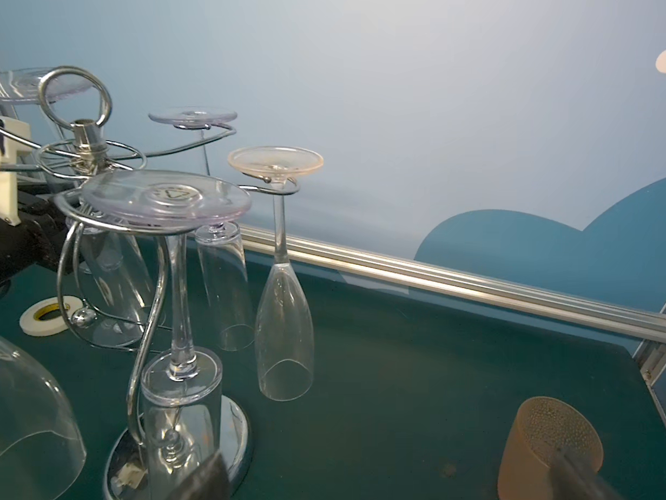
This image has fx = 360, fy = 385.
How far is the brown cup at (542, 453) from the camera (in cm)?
38.2
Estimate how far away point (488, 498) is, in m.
0.411
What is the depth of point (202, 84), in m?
0.574
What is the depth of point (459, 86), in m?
0.503
